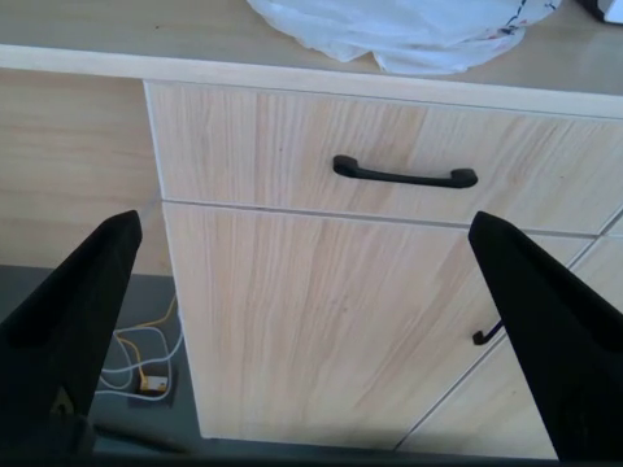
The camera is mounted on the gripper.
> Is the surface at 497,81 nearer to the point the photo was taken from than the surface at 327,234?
Yes
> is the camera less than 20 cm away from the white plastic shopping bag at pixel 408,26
No
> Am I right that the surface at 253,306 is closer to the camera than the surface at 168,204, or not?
No
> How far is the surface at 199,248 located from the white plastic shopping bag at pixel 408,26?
29.3 cm
